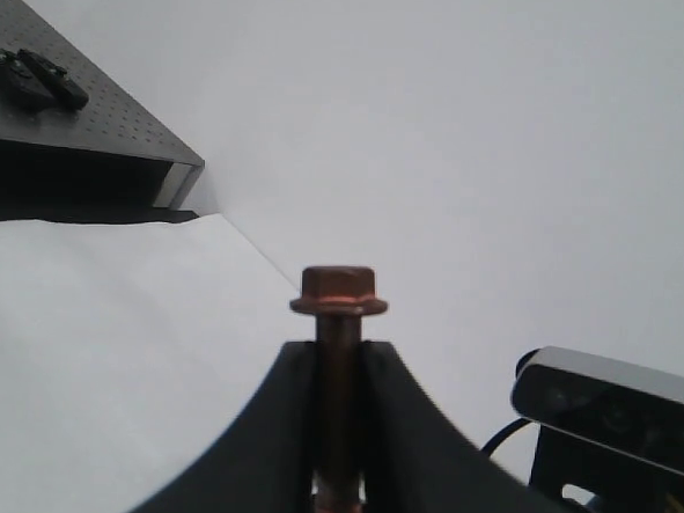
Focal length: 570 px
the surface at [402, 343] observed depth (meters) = 0.703
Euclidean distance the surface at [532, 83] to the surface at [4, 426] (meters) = 0.559
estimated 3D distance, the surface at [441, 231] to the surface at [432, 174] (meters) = 0.067
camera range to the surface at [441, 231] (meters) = 0.668
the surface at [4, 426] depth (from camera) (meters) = 0.344
